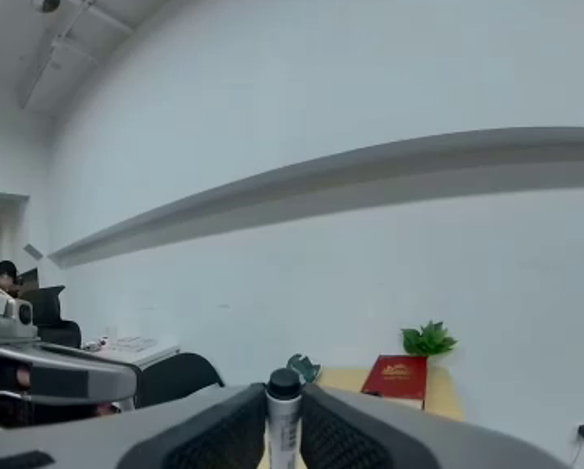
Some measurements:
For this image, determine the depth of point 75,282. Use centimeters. about 194.5 cm
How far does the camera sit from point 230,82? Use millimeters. about 1011 mm
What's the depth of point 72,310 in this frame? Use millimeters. about 1982 mm
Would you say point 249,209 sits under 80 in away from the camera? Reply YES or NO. YES
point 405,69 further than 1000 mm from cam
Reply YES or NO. NO
